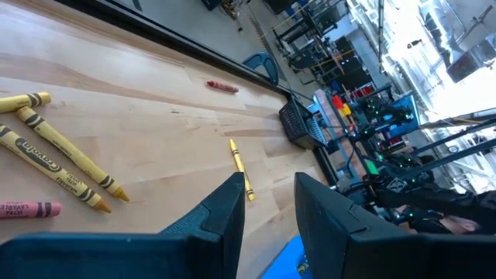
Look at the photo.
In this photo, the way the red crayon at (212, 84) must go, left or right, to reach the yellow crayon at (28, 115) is left.
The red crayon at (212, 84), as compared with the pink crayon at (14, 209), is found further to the right in the image.
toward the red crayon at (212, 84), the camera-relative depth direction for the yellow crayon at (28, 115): farther
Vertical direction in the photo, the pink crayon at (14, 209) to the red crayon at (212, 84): up.
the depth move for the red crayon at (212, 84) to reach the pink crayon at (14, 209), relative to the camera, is closer
